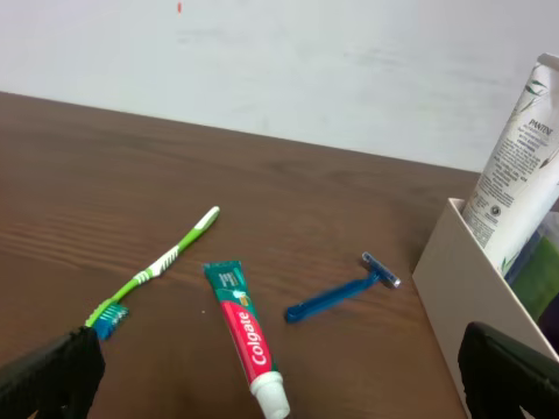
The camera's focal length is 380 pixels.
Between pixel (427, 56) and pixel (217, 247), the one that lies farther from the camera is pixel (427, 56).
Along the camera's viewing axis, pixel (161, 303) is 30.1 centimetres out.
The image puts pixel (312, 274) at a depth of 35.5 centimetres.
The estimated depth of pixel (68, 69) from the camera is 57.9 centimetres.
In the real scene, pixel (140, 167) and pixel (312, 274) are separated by 26.4 centimetres, point to point.
